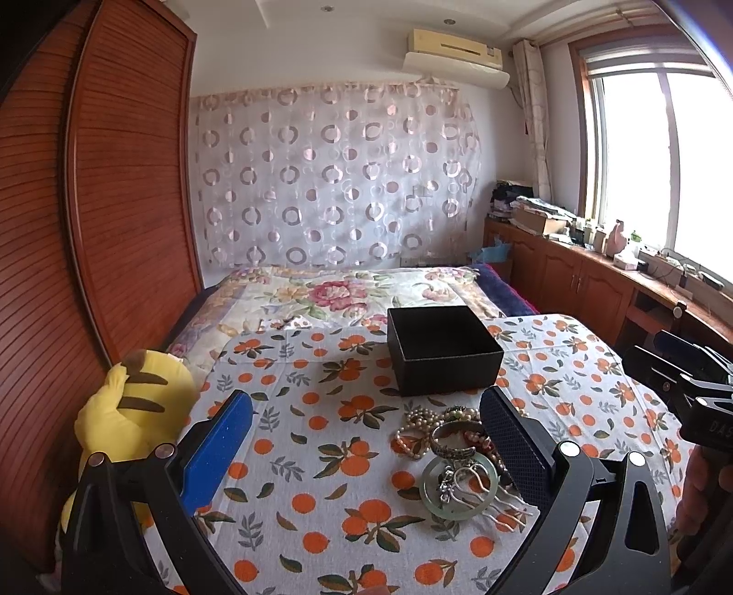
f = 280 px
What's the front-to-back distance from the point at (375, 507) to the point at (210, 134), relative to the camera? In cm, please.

142.9 cm

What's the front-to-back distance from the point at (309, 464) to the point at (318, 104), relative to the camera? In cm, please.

143.1 cm

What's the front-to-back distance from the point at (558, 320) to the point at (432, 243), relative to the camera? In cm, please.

176.3 cm

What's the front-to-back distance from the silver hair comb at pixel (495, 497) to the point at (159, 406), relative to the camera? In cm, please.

20.6 cm

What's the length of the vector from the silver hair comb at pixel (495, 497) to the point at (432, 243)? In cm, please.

222.1 cm

